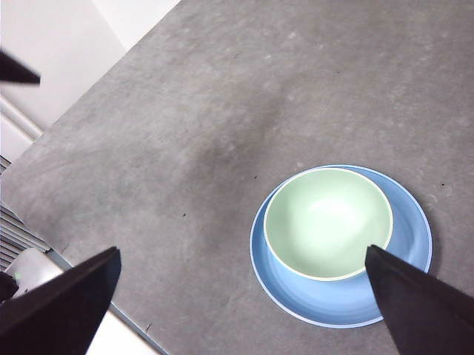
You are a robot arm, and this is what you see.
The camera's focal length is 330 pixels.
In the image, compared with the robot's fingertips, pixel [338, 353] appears lower.
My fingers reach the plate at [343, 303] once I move 107 millimetres to the right, 186 millimetres down and 182 millimetres forward.
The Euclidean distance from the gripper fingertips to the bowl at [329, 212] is 319 millimetres.
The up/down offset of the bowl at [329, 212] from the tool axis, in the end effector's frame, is 124 millimetres down.
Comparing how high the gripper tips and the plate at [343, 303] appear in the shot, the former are higher.
